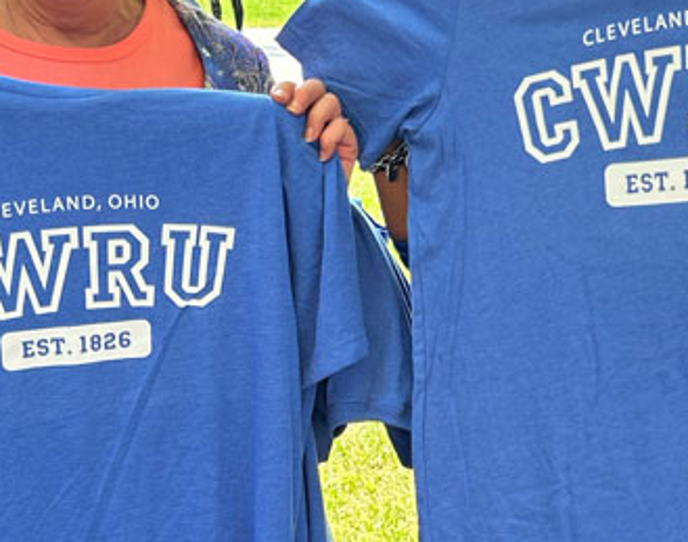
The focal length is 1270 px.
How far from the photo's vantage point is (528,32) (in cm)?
196

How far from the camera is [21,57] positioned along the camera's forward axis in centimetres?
221

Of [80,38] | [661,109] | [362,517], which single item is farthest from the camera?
[362,517]

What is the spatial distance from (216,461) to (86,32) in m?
0.81

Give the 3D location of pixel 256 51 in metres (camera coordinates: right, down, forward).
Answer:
(-0.17, -0.42, 2.41)

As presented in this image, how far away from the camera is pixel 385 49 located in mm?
2021

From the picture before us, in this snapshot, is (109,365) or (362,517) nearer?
(109,365)

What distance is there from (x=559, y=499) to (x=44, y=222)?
899mm

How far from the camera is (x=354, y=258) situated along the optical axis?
2.02 m

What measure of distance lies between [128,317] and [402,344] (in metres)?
0.45

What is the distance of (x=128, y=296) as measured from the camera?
2.00m

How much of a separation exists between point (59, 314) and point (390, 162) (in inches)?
23.2

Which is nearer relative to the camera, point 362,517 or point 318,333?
point 318,333

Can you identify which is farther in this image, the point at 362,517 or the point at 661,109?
the point at 362,517

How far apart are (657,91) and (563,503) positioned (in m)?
0.64

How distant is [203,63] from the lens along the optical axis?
2.32m

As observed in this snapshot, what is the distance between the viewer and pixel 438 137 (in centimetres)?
200

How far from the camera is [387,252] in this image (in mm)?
2149

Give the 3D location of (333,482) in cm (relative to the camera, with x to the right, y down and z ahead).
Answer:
(-4, 79, 477)

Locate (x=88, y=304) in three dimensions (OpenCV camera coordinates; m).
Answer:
(-0.40, 0.05, 1.99)

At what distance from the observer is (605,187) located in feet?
6.24

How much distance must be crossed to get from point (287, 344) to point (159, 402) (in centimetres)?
22

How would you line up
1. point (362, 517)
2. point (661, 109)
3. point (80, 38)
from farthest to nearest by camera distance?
point (362, 517) > point (80, 38) > point (661, 109)
